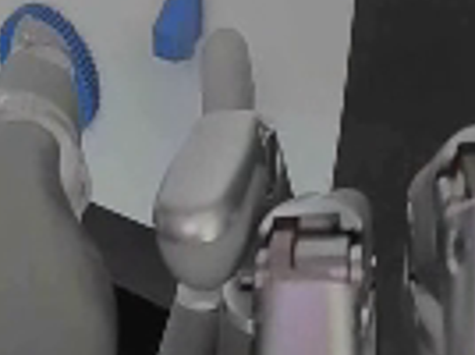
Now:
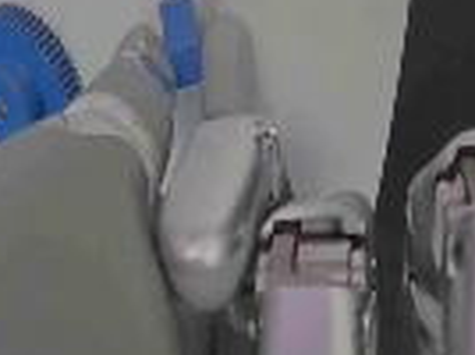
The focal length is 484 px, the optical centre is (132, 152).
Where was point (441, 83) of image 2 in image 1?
[377, 81]
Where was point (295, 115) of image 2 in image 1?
[269, 98]
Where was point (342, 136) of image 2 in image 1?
[305, 115]
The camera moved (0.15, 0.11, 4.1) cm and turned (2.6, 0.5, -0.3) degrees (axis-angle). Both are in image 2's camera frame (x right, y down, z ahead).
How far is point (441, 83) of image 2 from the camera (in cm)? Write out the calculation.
Match in image 1: (377, 81)
Lens distortion: too large to triangulate
Depth ≈ 11.6 cm
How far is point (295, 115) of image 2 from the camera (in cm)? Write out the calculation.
Match in image 1: (269, 98)
Lens distortion: too large to triangulate
Depth ≈ 14.4 cm
